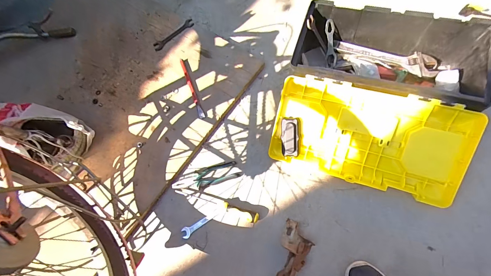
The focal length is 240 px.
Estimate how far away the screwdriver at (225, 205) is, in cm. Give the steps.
Edge pixels: (188, 190), (259, 219)
True size across the line of sight ≈ 21.5 cm
Apparent size = √((259 - 188)² + (219 - 190)²) = 77 px
Distance from the camera = focal length · true size / apparent size = 240 · 21.5 / 77 = 67.0 cm
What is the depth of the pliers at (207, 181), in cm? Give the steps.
Edge pixels: (172, 184), (236, 163)
True size across the line of sight ≈ 19.4 cm
Apparent size = √((236 - 172)² + (184 - 163)²) = 67 px
Distance from the camera = focal length · true size / apparent size = 240 · 19.4 / 67 = 69.5 cm
